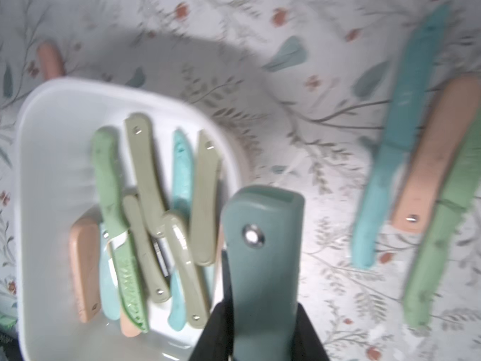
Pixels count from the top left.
**Question:** Robot, how far are your fingertips from the grey-teal folding fruit knife seen at (263, 251)? Use a full sentence.
**Answer:** The gap from the gripper tips to the grey-teal folding fruit knife seen at (263, 251) is around 4.0 centimetres.

**Question:** side-to-side offset of the teal knife seen at (396, 137) from fingertips
Use a full sentence.
**Answer:** Compared with the fingertips, the teal knife seen at (396, 137) sits off to the side by 9.0 centimetres right.

**Question:** Approach-axis distance from fingertips to the teal knife seen at (396, 137), please. Use a full sentence.
**Answer:** The teal knife seen at (396, 137) lies ahead of the gripper tips, along the gripper axis, by 9.7 centimetres.

**Question:** Tell me whether the hand should shift up or down, as the wrist camera sees it, to point at the teal knife seen at (396, 137). Use a full sentence.
**Answer:** From the wrist cam's viewpoint, getting the tool on the teal knife seen at (396, 137) means going up.

